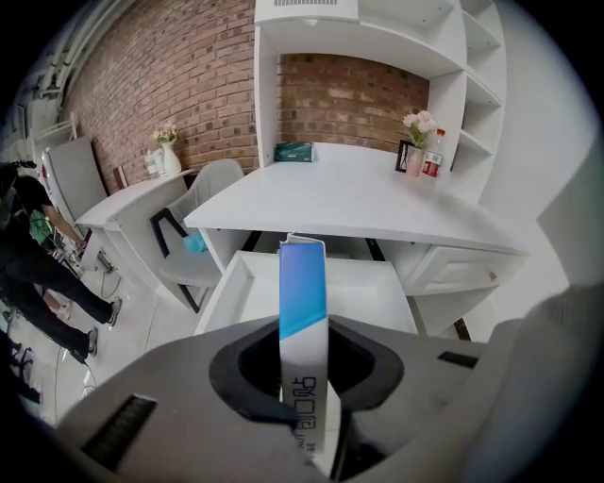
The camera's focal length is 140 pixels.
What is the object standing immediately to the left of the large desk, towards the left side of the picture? It is a chair with armrests.
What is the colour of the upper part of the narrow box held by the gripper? Blue
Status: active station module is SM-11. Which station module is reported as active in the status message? SM-11
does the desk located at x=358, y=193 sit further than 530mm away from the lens no
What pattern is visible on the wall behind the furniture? A brick pattern
